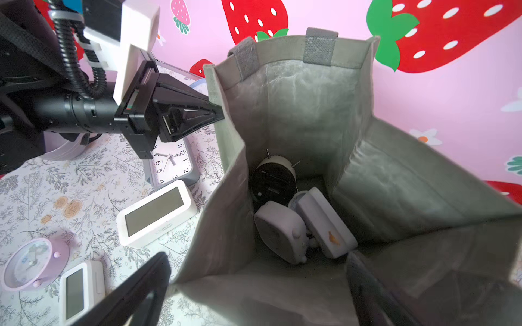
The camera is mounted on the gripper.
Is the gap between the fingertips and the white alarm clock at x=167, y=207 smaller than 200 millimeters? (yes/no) no
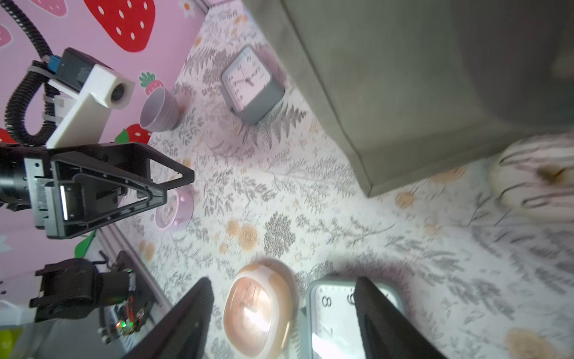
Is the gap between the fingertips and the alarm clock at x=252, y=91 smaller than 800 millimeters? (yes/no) yes
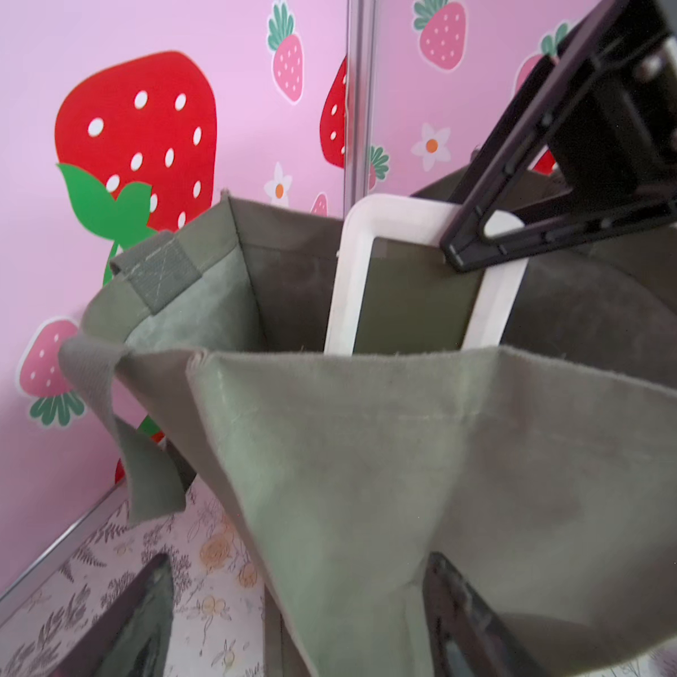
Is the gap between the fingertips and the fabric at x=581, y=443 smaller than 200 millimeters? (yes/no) yes
